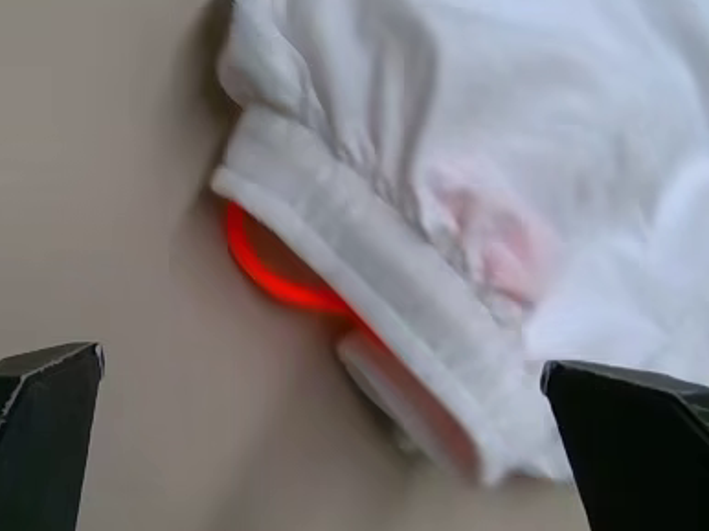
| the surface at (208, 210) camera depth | 17 cm. |
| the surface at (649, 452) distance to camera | 8 cm. |
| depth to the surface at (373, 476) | 19 cm. |
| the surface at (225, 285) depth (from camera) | 17 cm. |
